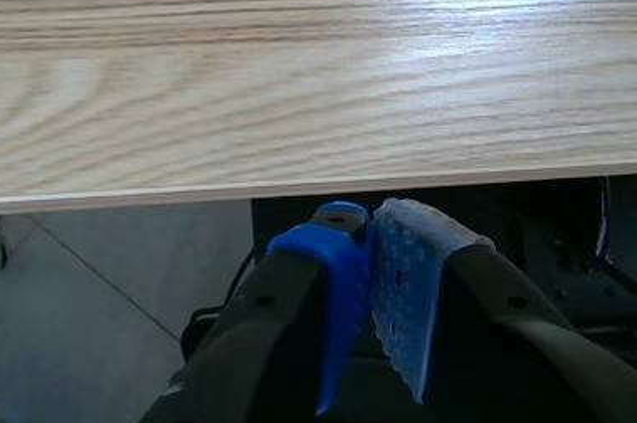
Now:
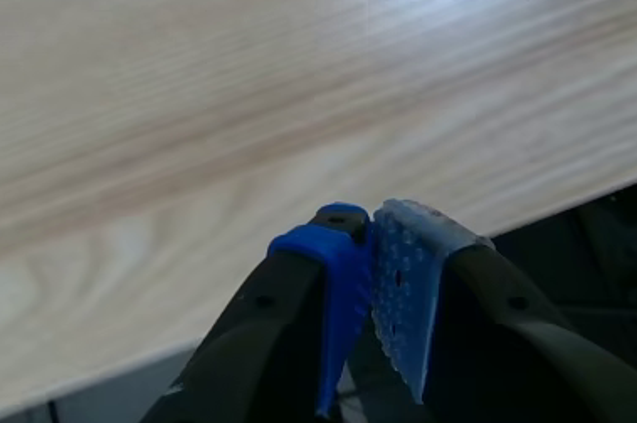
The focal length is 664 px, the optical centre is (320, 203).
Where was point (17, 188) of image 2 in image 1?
out of view
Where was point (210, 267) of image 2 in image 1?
[149, 128]
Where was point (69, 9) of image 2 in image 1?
out of view
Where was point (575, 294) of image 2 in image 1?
hidden
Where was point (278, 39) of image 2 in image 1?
out of view
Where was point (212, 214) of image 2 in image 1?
[167, 77]
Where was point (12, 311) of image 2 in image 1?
out of view
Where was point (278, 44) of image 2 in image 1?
out of view
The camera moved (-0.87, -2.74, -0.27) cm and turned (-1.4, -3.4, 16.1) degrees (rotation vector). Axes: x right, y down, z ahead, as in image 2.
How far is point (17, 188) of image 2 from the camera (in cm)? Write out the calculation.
Same point in image 1: out of view, so can't triangulate
Depth ≈ 16.8 cm
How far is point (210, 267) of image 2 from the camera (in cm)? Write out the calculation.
Same point in image 1: (149, 128)
Lens distortion: small
With the camera's turn undone = (149, 128) rotated by (1.4, 3.4, -16.1) degrees = (174, 157)
Parallax in y = 157 - 267 = -110 px
Pixels from centre = 157 - 203 = -46 px
Depth = (focal length × move down - pixels from centre × move ahead) / parallax = (664 × (-2.74) - (-46) × (-0.27)) / (-110) = (-1819.36 - 12.42) / (-110) = -1831.78 / (-110) = 16.7 cm
